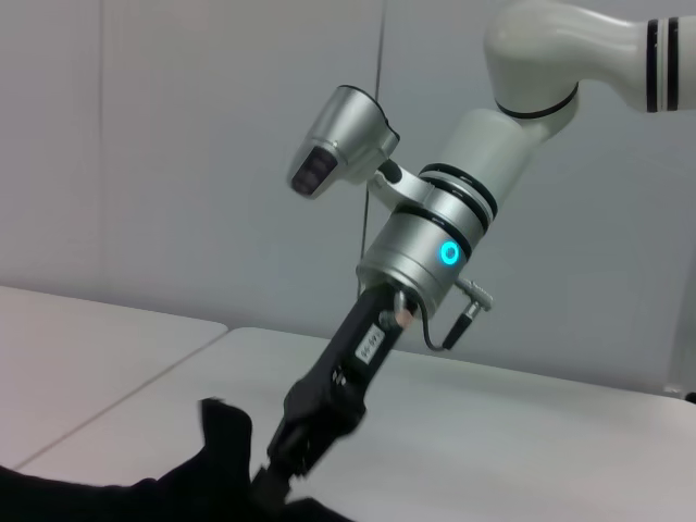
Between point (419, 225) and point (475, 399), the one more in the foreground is point (419, 225).
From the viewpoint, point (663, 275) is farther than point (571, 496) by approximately 22.5 cm.
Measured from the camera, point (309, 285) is 84.9 cm away.
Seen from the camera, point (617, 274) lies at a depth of 76.3 cm.
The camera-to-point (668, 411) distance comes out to 71.2 cm.
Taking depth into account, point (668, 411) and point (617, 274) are 15.7 cm apart.
